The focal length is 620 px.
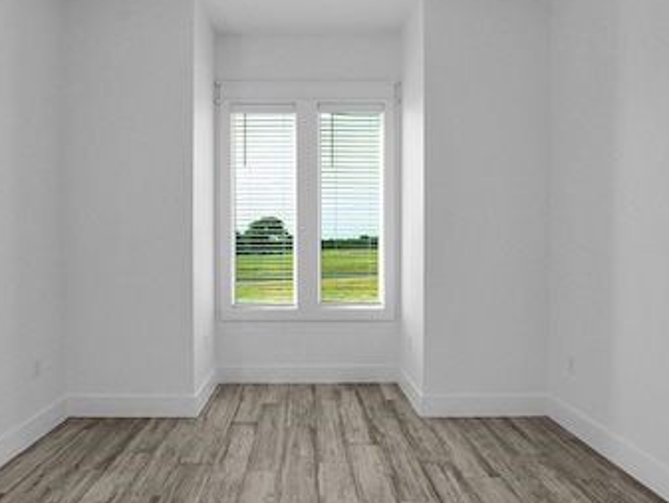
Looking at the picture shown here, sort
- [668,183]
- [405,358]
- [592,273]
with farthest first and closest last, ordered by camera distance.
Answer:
1. [405,358]
2. [592,273]
3. [668,183]

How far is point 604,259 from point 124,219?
2815 millimetres

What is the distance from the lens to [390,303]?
4.93 meters

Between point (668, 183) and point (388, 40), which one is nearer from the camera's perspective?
point (668, 183)

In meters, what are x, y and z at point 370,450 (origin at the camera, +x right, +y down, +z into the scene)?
(0.18, 1.06, 3.34)

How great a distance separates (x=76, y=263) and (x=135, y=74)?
4.11 feet

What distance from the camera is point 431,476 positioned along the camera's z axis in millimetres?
2974

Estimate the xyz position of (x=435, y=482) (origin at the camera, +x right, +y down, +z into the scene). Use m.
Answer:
(0.46, 1.06, 2.90)

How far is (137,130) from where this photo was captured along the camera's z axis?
3898 mm

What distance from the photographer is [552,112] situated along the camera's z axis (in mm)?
4027

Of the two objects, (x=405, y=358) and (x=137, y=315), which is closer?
(x=137, y=315)

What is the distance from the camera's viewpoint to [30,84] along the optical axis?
11.1 ft

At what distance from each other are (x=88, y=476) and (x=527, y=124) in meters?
3.26

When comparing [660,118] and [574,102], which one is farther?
[574,102]

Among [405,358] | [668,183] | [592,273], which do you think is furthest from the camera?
[405,358]

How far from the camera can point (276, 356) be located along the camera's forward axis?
4867 mm

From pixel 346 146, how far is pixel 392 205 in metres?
0.60

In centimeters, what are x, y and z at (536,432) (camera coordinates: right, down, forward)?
(117, 105, 370)

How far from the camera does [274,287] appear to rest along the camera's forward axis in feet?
16.3

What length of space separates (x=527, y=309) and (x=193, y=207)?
2238mm

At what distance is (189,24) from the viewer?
3915 mm

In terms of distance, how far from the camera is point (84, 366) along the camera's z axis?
3.91m

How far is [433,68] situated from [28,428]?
3.21m
